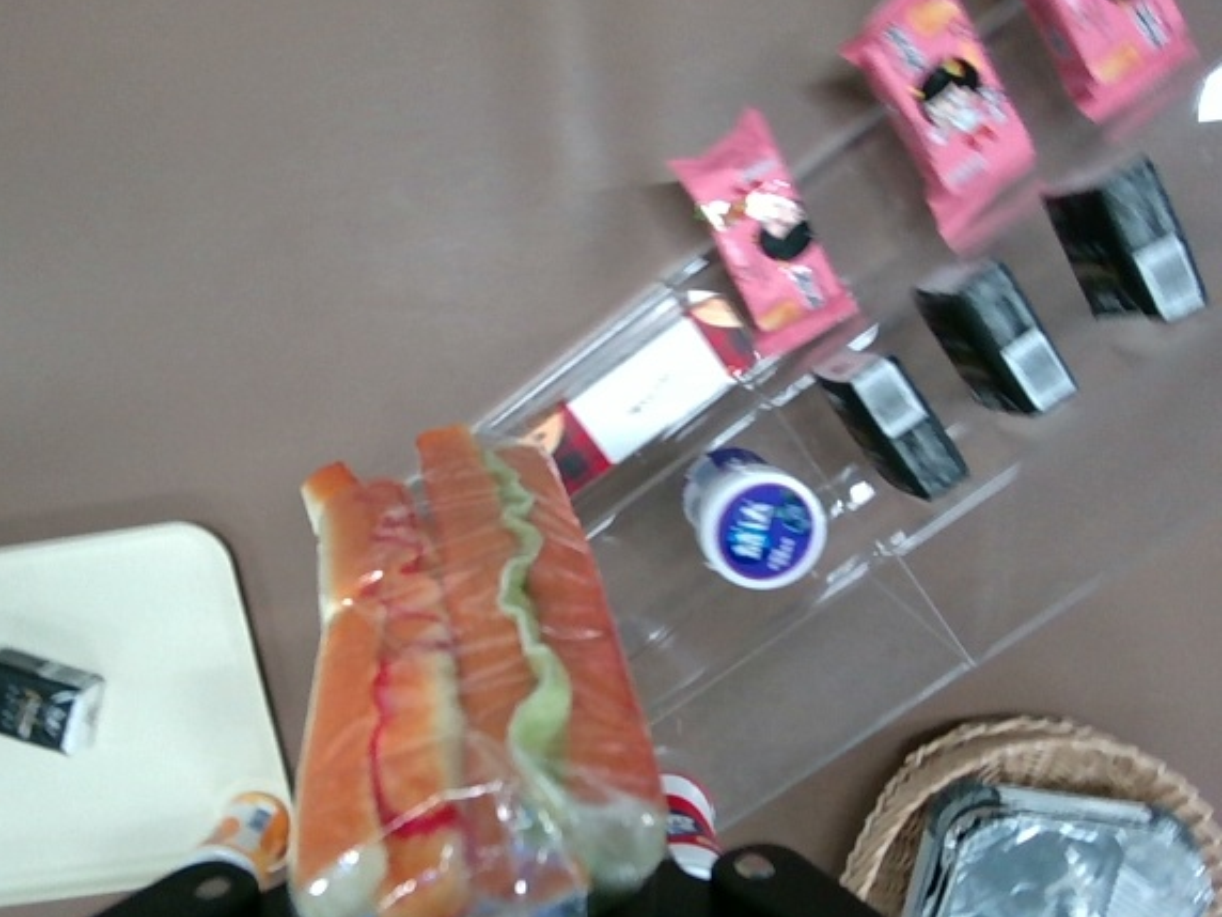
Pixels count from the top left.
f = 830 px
Distance (the foil container at pixel (x=1062, y=903), the small black box at pixel (x=891, y=422)):
38.4 centimeters
the small black box at pixel (x=891, y=422) length estimate:
8.1 centimeters
the small black box at pixel (x=891, y=422) width (real):
3.9 centimeters
the foil container at pixel (x=1062, y=903) camera distance:
53.9 centimeters
